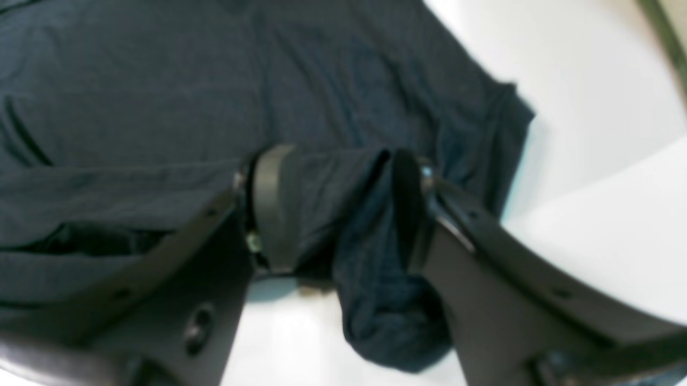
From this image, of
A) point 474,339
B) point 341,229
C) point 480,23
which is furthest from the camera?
point 480,23

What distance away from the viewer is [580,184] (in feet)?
0.562

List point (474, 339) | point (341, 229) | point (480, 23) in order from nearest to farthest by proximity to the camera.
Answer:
1. point (474, 339)
2. point (341, 229)
3. point (480, 23)

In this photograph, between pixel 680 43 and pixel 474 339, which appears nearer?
pixel 474 339

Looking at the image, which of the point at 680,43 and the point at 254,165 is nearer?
the point at 254,165

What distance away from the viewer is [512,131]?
0.170 m

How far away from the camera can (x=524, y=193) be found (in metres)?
0.172

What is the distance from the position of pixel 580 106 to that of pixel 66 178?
33.8 cm

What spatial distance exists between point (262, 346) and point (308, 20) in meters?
0.223

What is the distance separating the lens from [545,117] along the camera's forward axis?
0.186 m

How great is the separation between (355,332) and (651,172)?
0.194m

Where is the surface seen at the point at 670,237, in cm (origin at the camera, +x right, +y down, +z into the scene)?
(17.9, 2.4, 15.8)

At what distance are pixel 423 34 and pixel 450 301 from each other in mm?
193

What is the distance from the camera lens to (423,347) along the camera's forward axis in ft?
0.457

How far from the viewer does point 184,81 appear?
0.700 ft

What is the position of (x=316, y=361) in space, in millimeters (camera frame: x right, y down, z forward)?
(-14, 88, 153)

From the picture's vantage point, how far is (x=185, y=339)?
62mm

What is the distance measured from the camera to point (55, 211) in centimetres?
18.3

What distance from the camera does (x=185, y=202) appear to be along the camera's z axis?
17.3 centimetres

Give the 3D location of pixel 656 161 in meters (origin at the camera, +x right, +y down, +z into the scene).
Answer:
(0.186, -0.019, 0.172)

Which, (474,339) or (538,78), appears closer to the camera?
(474,339)

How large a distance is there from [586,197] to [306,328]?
17.6 cm

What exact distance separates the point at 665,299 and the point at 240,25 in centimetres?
31.7
